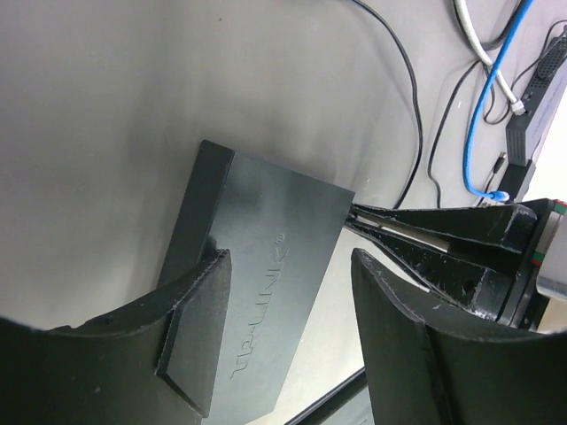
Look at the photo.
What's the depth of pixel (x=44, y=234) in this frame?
Roughly 12 cm.
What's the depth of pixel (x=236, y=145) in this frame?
Roughly 17 cm.
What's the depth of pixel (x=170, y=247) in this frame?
Roughly 16 cm.
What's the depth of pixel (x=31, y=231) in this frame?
Roughly 12 cm.
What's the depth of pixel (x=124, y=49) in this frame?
Roughly 12 cm.
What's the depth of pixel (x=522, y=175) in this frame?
Roughly 54 cm.
